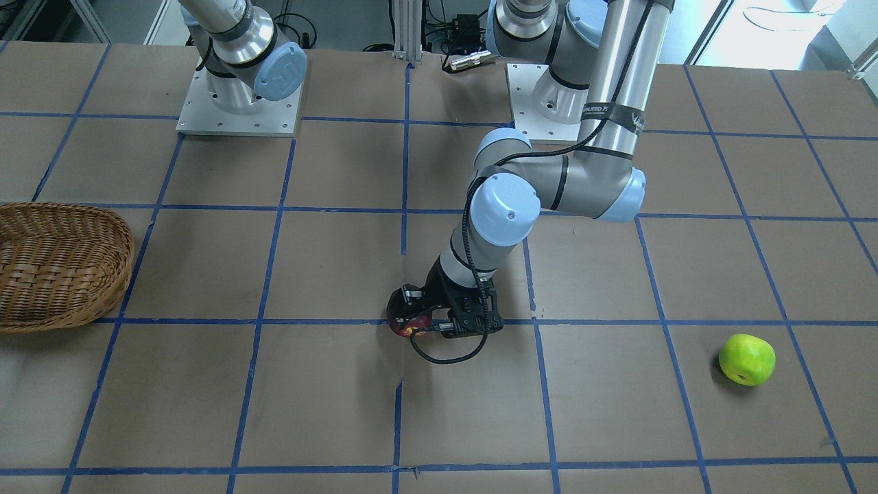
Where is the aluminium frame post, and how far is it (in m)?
(408, 14), 1.090 m
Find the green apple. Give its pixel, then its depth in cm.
(748, 359), 77.4 cm
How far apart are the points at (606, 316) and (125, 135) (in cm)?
106.7
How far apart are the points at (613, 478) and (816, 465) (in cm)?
33.5
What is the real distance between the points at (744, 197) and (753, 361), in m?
0.422
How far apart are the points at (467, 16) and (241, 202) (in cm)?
177.0
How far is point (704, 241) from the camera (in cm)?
97.0
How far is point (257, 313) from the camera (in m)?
0.849
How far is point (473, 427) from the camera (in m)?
0.769
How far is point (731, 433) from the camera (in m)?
0.782
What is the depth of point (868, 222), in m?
1.001
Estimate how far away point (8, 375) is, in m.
0.769
